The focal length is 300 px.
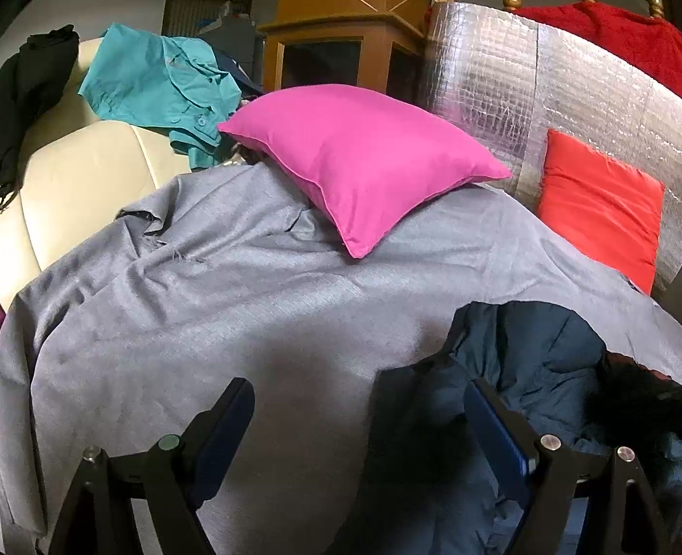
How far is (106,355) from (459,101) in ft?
3.181

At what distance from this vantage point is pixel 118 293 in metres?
0.301

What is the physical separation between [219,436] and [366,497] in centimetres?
8.9

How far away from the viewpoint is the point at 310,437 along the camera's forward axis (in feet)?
0.629

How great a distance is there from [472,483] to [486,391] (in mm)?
63

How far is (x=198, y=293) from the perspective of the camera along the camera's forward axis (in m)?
0.324

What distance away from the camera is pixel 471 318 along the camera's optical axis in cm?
20.0

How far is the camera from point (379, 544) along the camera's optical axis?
8.9cm

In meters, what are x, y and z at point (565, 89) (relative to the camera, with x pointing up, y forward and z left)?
(0.543, 0.521, -0.603)

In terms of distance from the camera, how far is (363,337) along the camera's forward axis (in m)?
0.279

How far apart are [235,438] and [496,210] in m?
0.498

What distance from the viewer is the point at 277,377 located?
23.3 centimetres

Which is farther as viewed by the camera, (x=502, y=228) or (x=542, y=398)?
(x=502, y=228)

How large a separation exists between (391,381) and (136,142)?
1.792ft

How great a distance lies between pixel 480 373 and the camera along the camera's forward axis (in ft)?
0.563

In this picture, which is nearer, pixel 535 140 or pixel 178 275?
pixel 178 275

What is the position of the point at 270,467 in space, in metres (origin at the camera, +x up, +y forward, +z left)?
(-0.129, 0.170, 0.051)

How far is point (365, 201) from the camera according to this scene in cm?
33.8

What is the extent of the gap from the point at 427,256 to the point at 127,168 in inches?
20.09

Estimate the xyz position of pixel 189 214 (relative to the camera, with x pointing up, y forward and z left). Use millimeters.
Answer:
(98, 404, 230)

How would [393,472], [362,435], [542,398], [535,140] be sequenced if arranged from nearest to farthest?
[393,472] < [542,398] < [362,435] < [535,140]

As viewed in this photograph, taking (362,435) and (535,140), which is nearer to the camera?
(362,435)

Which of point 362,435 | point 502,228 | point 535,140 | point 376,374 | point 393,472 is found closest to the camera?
point 393,472
